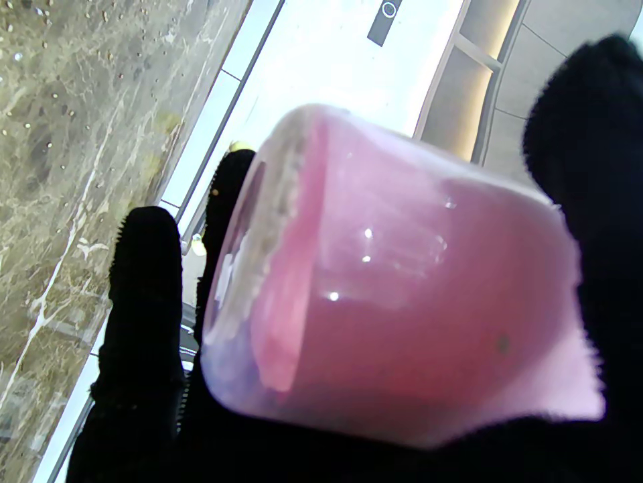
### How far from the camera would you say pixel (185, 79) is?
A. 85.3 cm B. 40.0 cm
B

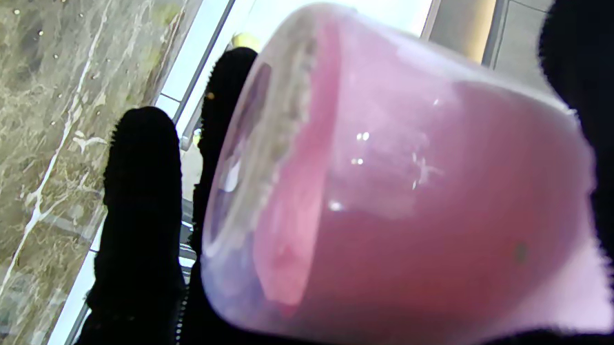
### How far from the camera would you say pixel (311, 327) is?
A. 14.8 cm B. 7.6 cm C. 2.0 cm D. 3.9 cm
B

